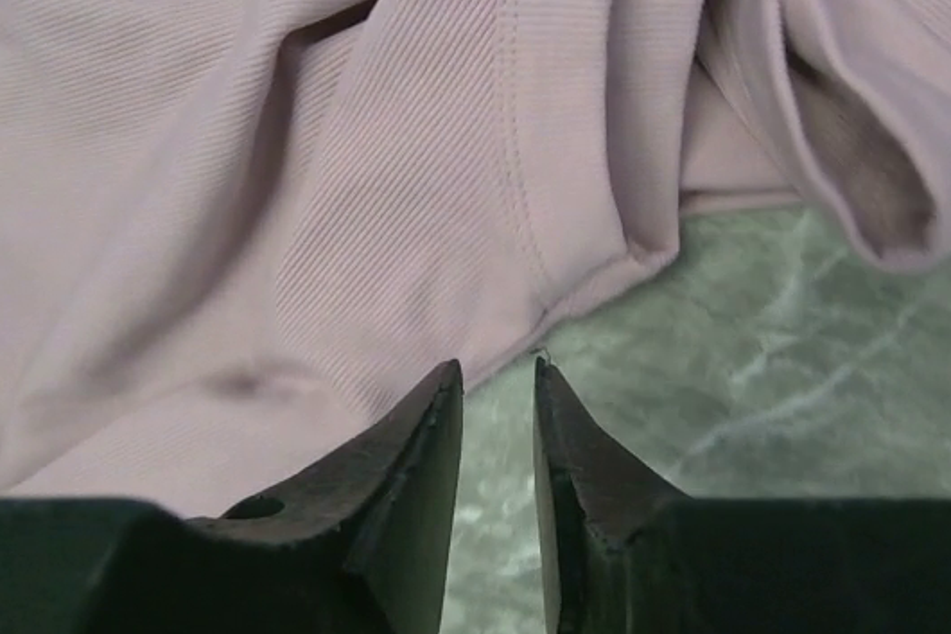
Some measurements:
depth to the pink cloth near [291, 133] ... 8.0in
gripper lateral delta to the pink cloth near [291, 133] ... left: 2.4in
